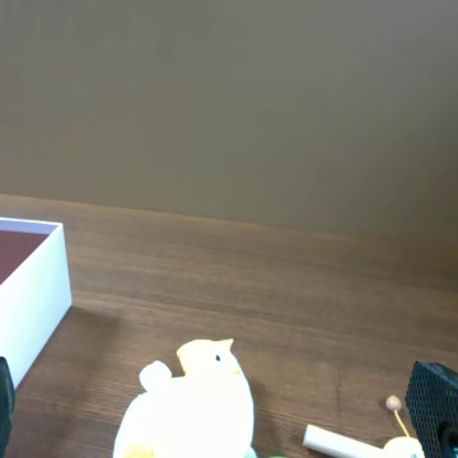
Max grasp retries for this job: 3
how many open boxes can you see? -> There is one open box in view.
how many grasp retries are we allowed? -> Up to 3 grasp retries are allowed.
Left or right: where is the container located at x=9, y=318 relative to the jaws? -> left
How far ahead of the fingertips, along the approach axis, is the container located at x=9, y=318, in millimeters? Number only. -> 171
What left/right and up/down correction puts the point located at x=200, y=383 dead ahead of the jaws, in millimeters? -> 14 to the left and 132 down
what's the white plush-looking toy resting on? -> a brown wood-grain surface
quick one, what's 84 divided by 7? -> 12
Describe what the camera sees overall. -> A brown wood-grain surface runs up to a plain grey-brown backdrop. A white plush-like toy sits near the bottom middle, with a white open box at the left edge and a white cylindrical item at the lower right. Dark gripper parts poke in at both lower sides.
